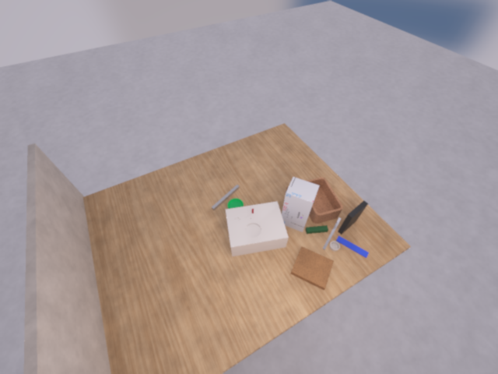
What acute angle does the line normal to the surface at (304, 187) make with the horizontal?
approximately 90°
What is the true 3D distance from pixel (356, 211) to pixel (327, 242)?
approximately 6 inches
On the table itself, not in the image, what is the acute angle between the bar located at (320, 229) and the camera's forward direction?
approximately 84°
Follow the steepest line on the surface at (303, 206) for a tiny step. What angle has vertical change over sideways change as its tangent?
approximately 90°
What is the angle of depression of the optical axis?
approximately 52°
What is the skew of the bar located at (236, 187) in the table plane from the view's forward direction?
approximately 41°
